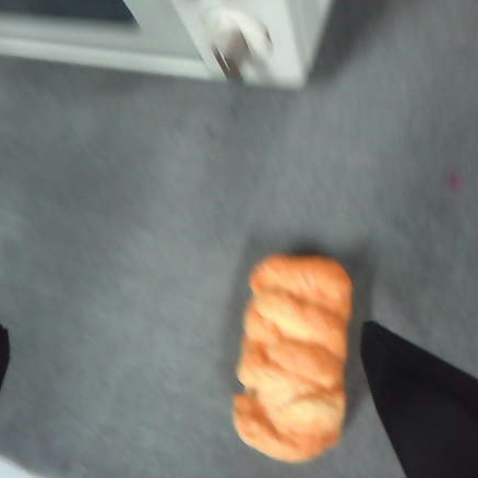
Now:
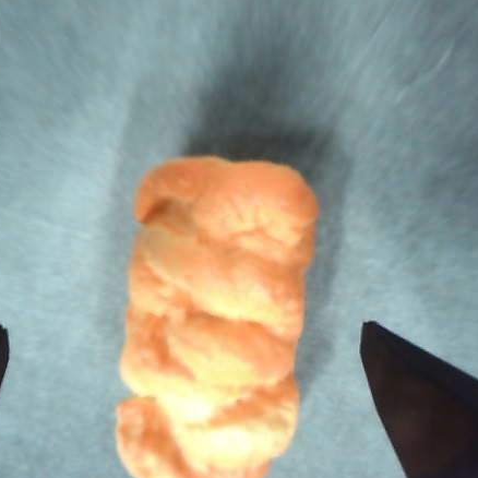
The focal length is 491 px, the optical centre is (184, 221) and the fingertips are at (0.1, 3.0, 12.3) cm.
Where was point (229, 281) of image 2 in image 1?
[302, 316]
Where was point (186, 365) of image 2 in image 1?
[278, 362]
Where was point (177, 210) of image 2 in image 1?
[274, 281]
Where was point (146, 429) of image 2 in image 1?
[252, 410]
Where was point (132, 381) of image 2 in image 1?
[245, 378]
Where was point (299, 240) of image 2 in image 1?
[341, 297]
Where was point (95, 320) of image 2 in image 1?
[217, 367]
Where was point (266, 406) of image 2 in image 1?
[325, 394]
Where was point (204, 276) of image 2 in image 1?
[289, 313]
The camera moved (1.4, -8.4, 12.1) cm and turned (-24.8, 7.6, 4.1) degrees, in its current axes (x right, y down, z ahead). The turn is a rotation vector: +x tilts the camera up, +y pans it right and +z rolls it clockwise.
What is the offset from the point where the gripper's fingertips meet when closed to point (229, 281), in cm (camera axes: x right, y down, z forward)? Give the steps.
Match in image 1: (302, 316)
Lens distortion: small
Without the rotation = (302, 316) rotated by (24.8, -7.6, -4.1) degrees = (234, 94)
Shift in y = 94 - 281 = -187 px
Pixels from centre = 94 - 221 = -127 px
Depth = (focal length · move down - pixels from centre · move ahead) / shift = (491 · (-8.4) - (-127) · 12.1) / (-187) = (-4124.4 - (-1536.7)) / (-187) = -2587.7 / (-187) = 13.8 cm
Right of the camera = (x - centre x) · depth / focal length = (229 - 184) · 13.8 / 491 = 1.3 cm
Down from the camera = (y - centre y) · depth / focal length = (281 - 221) · 13.8 / 491 = 1.7 cm
Offset = (right, down, depth) - fingertips = (1.3, 1.7, 13.8) - (0.1, 3.0, 12.3) = (1.2, -1.3, 1.5) cm
Would closing now pinch that exact spot? no
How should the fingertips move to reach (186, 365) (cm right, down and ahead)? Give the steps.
Match in image 1: (278, 362)
Lens distortion: small
Without the rotation = (278, 362) rotated by (24.8, -7.6, -4.1) degrees = (211, 140)
Shift in y = 140 - 365 = -225 px
Pixels from centre = 140 - 221 = -81 px
Depth = (focal length · move down - pixels from centre · move ahead) / shift = (491 · (-8.4) - (-81) · 12.1) / (-225) = (-4124.4 - (-980.1)) / (-225) = -3144.3 / (-225) = 14.0 cm
Right of the camera = (x - centre x) · depth / focal length = (186 - 184) · 14.0 / 491 = 0.1 cm
Down from the camera = (y - centre y) · depth / focal length = (365 - 221) · 14.0 / 491 = 4.1 cm
Offset = (right, down, depth) - fingertips = (0.1, 4.1, 14.0) - (0.1, 3.0, 12.3) = (0.0, 1.1, 1.7) cm
Would closing now pinch that exact spot? maybe
